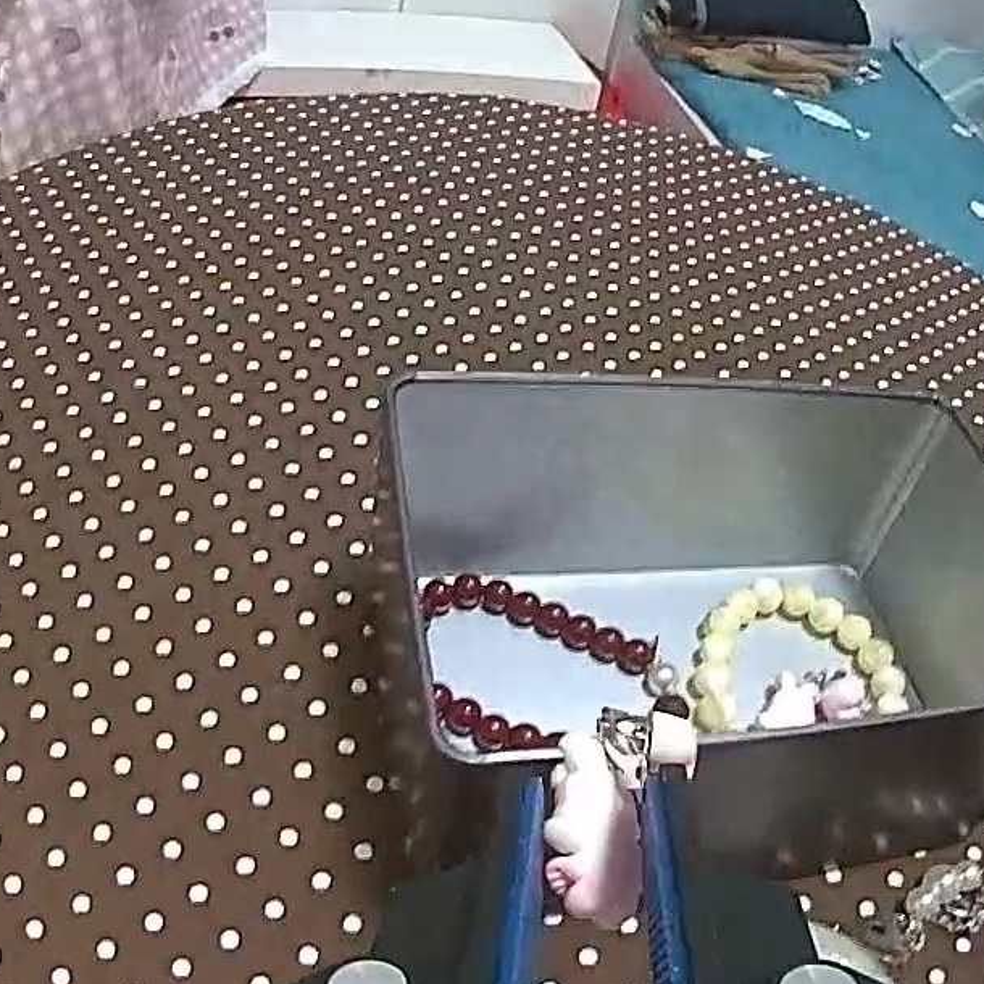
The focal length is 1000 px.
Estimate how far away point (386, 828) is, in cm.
21.1
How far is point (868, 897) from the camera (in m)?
0.223
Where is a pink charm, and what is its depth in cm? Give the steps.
Pixel: (591, 833)
Endpoints: (589, 734), (596, 919)
Apparent size = √((596 - 589)² + (919 - 734)²) = 185 px
Real size ≈ 2.7 cm
Depth = focal length · real size / apparent size = 1000 · 2.7 / 185 = 14.6 cm
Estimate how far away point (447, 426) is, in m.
0.220
